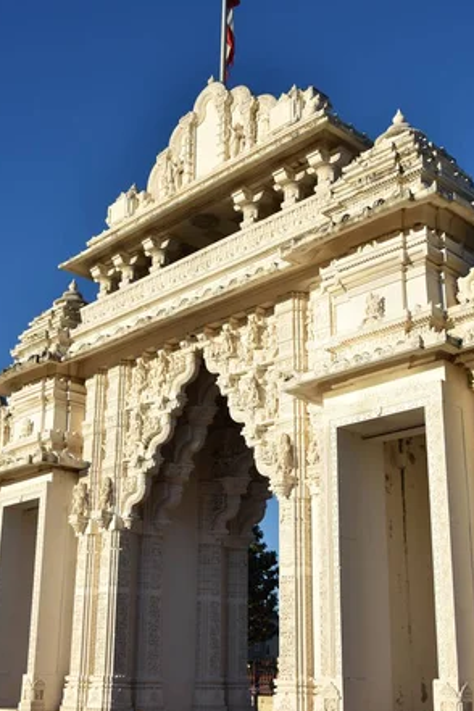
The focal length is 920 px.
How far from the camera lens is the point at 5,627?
717 inches

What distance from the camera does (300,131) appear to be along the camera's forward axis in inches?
587

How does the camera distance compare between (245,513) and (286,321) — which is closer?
(286,321)

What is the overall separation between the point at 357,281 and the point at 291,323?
189cm

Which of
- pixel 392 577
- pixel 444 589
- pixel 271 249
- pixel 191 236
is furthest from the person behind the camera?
pixel 191 236

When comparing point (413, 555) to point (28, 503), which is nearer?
point (413, 555)

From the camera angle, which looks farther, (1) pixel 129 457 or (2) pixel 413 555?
(1) pixel 129 457

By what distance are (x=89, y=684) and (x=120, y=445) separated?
4305 millimetres

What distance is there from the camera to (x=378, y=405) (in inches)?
465

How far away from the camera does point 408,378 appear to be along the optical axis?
11676mm

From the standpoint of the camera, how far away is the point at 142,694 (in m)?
16.2

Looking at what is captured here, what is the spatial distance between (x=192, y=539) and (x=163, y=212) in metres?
6.47

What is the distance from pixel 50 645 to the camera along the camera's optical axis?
16772 mm

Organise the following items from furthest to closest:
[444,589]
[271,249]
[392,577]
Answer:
1. [271,249]
2. [392,577]
3. [444,589]

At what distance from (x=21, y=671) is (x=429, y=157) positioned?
498 inches

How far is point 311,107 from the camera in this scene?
15.2 m

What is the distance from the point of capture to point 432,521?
1091cm

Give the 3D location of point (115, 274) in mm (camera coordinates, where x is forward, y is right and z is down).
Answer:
(19200, -2529, -1674)

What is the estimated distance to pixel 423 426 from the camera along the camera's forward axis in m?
12.3

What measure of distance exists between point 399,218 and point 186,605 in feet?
29.9

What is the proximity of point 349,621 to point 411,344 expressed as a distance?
11.7 ft

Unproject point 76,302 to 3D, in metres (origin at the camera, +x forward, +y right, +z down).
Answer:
(20.14, -3.50, -1.16)

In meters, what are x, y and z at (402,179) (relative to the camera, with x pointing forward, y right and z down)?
(12.80, 2.28, -2.42)
